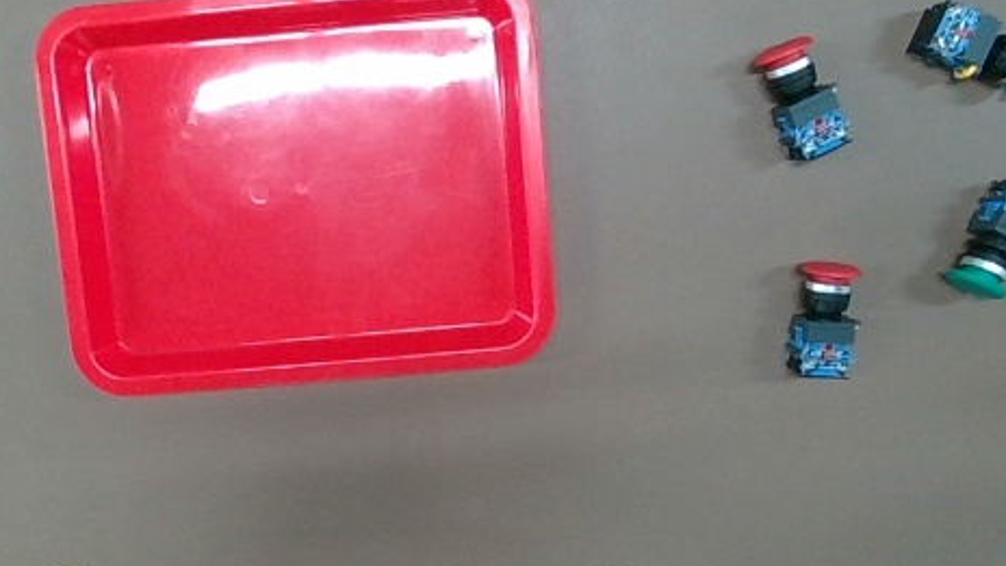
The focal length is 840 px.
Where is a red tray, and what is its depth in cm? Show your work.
Position in the image: (295, 172)
Edges: (56, 206), (544, 162)
Span in the image = sqrt((544 - 56)**2 + (206 - 162)**2) = 490 px
True span ~ 33.1 cm
Depth = focal length * true span / span in the image = 840 * 33.1 / 490 = 56.7 cm
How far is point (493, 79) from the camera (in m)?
0.578
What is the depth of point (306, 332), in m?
0.598
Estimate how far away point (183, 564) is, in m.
0.618
